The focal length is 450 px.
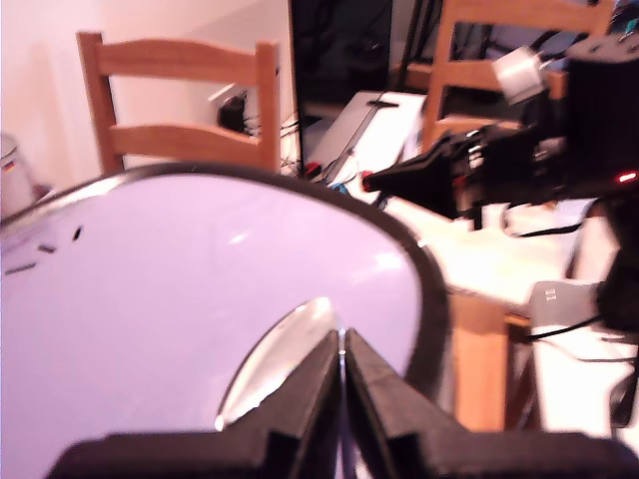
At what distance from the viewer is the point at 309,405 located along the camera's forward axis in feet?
0.29

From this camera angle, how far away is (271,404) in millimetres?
89

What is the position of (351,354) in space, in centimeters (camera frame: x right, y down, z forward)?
(0.7, 2.9, 11.2)

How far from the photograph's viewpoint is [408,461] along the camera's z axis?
0.06 metres

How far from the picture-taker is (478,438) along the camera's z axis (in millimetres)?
56

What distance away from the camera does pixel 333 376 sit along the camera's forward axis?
4.17 inches

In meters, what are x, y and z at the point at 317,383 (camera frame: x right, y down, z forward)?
(-0.001, 0.031, 0.097)

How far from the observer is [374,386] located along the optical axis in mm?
95

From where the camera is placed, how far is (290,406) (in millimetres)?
87

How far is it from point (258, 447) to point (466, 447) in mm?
25

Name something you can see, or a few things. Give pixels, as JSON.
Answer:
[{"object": "metal button", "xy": [276, 358]}]

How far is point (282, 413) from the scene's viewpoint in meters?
0.09
